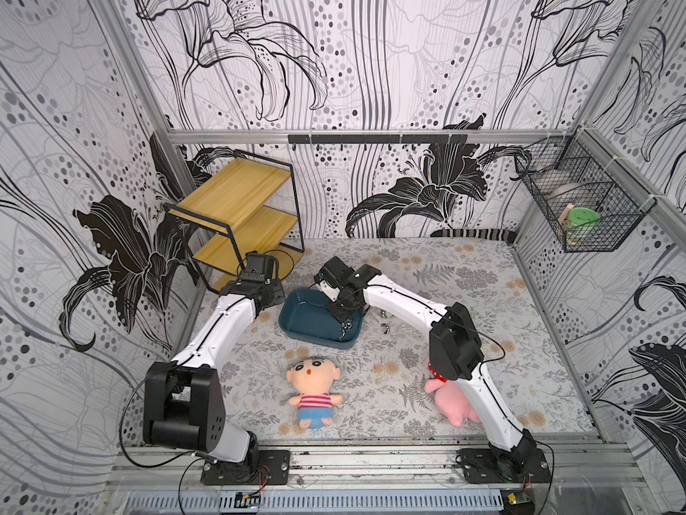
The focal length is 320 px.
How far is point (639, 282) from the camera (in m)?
0.754
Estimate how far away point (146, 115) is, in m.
0.860
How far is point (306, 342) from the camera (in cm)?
95.2
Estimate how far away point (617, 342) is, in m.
0.814
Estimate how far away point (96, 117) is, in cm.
69.3
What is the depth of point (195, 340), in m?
0.500
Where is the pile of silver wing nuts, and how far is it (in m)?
(346, 325), 0.987 m
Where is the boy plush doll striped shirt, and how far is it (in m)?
(313, 377), 0.816 m
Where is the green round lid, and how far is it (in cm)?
(578, 216), 81.4 cm
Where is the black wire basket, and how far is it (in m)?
(590, 204), 0.828 m
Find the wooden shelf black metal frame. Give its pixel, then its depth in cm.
(237, 211), 82.7 cm
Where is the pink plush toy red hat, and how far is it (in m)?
(452, 398), 0.781 m
